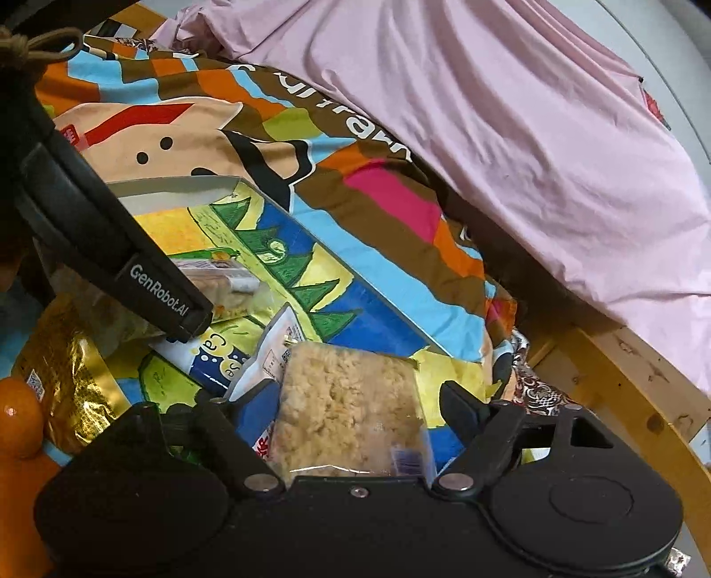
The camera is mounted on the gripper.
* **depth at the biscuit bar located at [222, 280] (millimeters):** 195
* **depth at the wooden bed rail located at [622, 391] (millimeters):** 365
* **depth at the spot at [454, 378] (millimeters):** 307
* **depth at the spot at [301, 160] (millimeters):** 396
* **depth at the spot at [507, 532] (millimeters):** 40
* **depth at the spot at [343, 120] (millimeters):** 481
